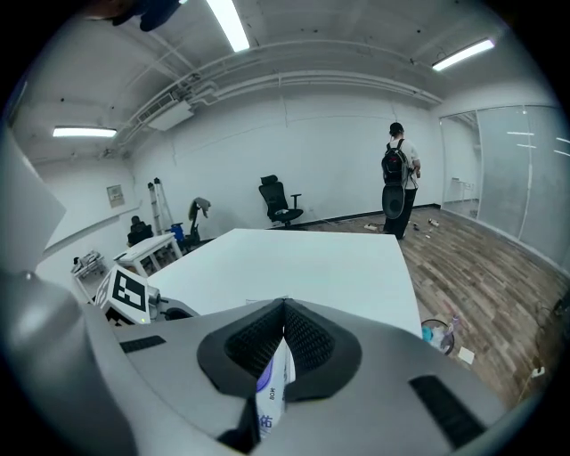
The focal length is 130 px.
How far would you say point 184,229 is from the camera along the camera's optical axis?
9.299ft

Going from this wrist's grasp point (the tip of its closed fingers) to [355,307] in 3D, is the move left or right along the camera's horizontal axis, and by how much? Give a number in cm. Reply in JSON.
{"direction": "right", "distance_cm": 15.0}

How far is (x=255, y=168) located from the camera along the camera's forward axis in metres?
2.425

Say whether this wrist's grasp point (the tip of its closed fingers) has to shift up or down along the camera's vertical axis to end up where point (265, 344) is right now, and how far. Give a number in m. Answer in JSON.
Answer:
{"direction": "down", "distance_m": 0.024}

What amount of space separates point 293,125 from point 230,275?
277.5 centimetres

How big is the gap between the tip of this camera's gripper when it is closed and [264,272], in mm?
312

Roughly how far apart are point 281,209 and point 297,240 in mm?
2004

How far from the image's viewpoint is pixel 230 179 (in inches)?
97.93

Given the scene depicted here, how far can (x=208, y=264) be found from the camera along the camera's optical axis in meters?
0.499

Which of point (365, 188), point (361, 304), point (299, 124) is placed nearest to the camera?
point (361, 304)

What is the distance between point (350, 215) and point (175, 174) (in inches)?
159.23

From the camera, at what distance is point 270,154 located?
2.329 meters

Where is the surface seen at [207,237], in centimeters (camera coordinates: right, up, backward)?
(-183.0, -10.5, -292.4)

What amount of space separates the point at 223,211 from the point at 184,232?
4.049ft

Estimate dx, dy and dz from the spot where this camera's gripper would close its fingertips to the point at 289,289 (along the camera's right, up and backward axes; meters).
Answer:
(0.018, -0.090, -0.216)

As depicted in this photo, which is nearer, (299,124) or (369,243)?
(369,243)

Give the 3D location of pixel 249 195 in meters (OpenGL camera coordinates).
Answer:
(-0.717, 0.757, -2.611)

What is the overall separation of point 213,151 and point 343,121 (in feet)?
8.680

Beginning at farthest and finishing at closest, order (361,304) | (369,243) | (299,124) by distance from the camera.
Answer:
(299,124), (369,243), (361,304)

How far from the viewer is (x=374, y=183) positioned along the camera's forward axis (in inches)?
98.20

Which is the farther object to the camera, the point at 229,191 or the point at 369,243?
the point at 229,191

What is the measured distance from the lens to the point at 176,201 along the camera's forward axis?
8.528ft

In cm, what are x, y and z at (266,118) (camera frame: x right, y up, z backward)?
(-35.0, 215.0, -207.2)

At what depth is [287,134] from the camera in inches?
86.05

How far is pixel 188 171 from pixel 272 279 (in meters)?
3.224

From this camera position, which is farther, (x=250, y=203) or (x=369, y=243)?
(x=250, y=203)

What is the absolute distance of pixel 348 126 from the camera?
2.093m
